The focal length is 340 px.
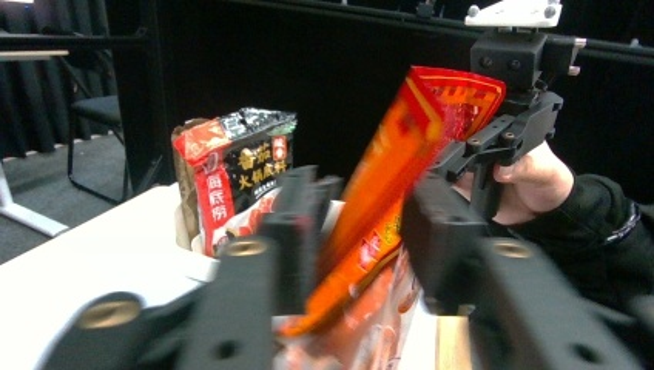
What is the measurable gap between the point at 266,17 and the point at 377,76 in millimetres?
423

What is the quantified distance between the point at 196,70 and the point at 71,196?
0.99 m

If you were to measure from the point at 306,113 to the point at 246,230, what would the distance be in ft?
2.64

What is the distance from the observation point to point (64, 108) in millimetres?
2072

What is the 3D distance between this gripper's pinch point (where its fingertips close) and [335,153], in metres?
1.07

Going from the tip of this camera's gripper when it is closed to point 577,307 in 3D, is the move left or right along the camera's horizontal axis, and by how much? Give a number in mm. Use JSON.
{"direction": "right", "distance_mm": 30}

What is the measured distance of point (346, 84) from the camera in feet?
3.54

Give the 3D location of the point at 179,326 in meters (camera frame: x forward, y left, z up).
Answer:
(0.063, 0.028, -0.027)

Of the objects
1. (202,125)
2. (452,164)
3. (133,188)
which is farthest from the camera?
(133,188)

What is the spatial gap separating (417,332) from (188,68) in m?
1.26

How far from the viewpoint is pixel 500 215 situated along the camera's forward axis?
11.55 inches

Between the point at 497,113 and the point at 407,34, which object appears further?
the point at 407,34

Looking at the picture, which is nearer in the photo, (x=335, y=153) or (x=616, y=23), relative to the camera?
(x=616, y=23)

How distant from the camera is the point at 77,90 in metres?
1.99

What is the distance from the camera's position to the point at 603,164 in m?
0.93

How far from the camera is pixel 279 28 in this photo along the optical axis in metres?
1.10

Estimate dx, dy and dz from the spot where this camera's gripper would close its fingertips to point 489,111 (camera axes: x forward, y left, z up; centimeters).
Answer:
(11.2, -10.0, 5.7)

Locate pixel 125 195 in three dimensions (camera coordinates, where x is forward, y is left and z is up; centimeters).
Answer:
(163.3, 98.8, -4.7)

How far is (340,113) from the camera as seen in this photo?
112.0 cm

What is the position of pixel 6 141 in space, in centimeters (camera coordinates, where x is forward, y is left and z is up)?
(187.0, 180.0, 24.9)

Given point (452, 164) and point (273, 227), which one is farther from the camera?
point (452, 164)

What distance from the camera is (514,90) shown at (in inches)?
9.68

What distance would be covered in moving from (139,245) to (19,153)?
2.10m

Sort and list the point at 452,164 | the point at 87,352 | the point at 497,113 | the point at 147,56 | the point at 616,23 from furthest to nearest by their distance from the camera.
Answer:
the point at 147,56
the point at 616,23
the point at 497,113
the point at 452,164
the point at 87,352

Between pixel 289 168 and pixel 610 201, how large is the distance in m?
0.34

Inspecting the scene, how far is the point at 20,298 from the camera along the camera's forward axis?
369 millimetres

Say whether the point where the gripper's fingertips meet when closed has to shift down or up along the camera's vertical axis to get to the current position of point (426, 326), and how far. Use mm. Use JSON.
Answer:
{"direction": "down", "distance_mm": 167}
